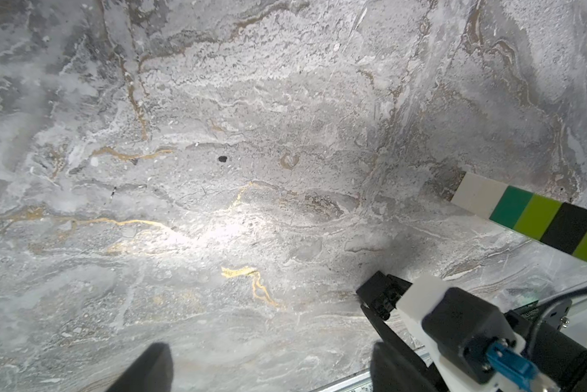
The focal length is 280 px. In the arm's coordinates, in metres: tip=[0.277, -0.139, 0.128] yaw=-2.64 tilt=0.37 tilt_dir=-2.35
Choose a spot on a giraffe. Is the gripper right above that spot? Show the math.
Giraffe: at (553, 224)
Spot straight below the gripper: (213, 218)
Offset right in the picture: about 0.239 m
Offset up in the picture: about -0.010 m
Picture right, in the arm's axes = (cos(yaw), sin(yaw)) = (cos(-2.64), sin(-2.64)) = (-0.877, -0.481)
Picture up, in the arm's axes = (-sin(yaw), cos(yaw)) = (0.481, -0.877)
Move = offset right * picture right + offset up * picture up = 0.239 * (-0.877, -0.481) + (-0.010) * (0.481, -0.877) = (-0.214, -0.106) m
New position = tip + move = (0.277, -0.139) + (-0.214, -0.106) = (0.063, -0.245) m
Length of the move = sqrt((-0.214)^2 + (-0.106)^2) = 0.239 m
Lined up (within 0.02 m)? 0.239 >= 0.02, so no
